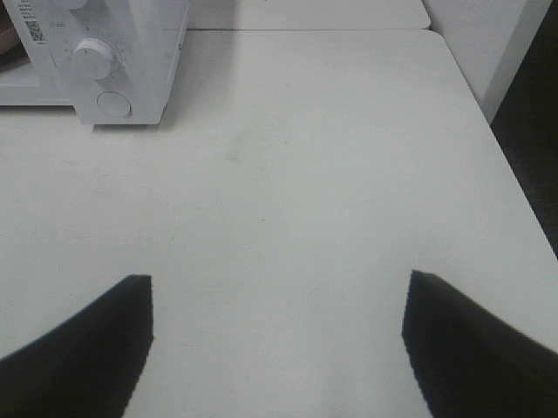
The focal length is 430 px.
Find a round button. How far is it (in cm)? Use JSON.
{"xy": [113, 104], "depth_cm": 48.9}
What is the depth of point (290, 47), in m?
0.654
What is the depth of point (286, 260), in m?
0.413
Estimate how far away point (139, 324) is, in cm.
10.7
